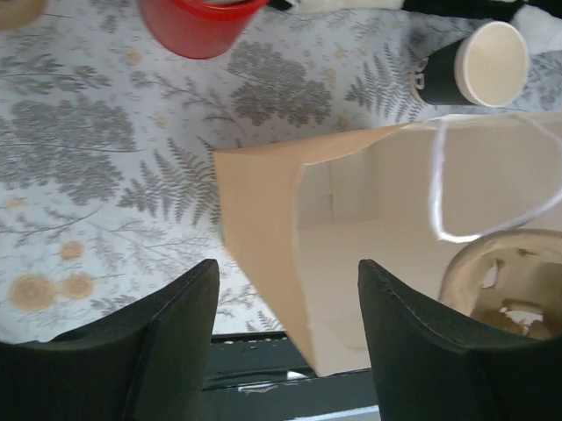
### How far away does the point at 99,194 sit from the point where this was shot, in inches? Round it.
15 in

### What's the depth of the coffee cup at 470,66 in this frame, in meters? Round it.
0.38 m

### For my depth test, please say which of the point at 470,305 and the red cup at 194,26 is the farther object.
the red cup at 194,26

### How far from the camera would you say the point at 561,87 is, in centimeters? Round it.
57 cm

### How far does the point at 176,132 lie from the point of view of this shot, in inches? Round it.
16 in

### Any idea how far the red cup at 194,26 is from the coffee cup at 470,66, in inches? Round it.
11 in

